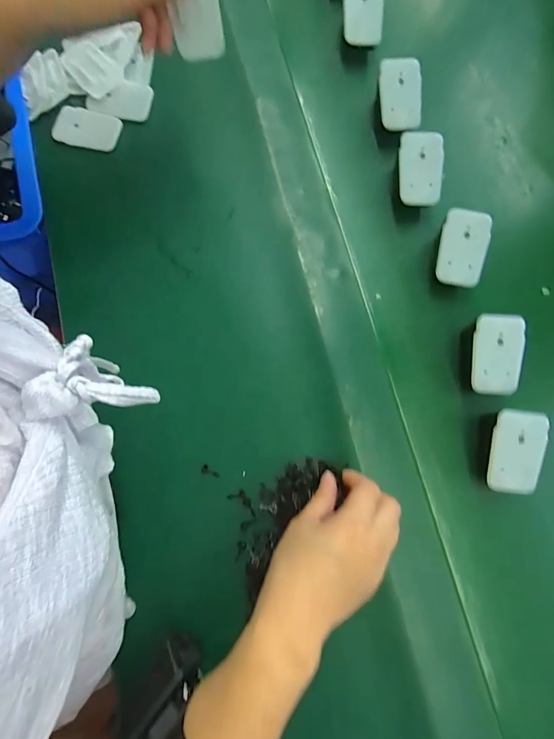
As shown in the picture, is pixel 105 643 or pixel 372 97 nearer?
pixel 105 643

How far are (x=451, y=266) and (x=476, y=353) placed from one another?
0.087 metres

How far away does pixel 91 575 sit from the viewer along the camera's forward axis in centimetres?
19.1

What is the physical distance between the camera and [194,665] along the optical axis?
0.849ft

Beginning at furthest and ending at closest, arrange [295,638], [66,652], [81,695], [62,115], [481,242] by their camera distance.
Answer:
[62,115] → [481,242] → [81,695] → [295,638] → [66,652]

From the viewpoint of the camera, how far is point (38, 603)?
160 mm

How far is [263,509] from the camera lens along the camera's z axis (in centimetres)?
32.0

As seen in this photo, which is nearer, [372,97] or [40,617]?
[40,617]

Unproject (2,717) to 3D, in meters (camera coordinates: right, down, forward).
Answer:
(-0.113, 0.143, 0.147)

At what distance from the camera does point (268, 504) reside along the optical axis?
321 mm

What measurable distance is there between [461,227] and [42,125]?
45.1cm

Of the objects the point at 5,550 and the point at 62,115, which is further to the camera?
the point at 62,115

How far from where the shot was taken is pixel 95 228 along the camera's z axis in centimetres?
47.6

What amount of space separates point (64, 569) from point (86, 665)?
168 mm

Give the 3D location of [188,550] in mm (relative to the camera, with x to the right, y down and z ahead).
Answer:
(-82, 166, 329)

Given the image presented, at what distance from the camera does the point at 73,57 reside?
15.19 inches

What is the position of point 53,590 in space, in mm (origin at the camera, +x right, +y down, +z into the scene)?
(-104, 103, 167)

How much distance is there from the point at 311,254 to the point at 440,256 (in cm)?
12.3

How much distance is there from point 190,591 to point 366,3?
61.4cm

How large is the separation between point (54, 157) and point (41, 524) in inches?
16.13

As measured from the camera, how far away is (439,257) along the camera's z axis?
13.39 inches

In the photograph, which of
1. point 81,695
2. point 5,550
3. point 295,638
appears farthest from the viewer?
point 81,695

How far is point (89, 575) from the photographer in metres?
0.189
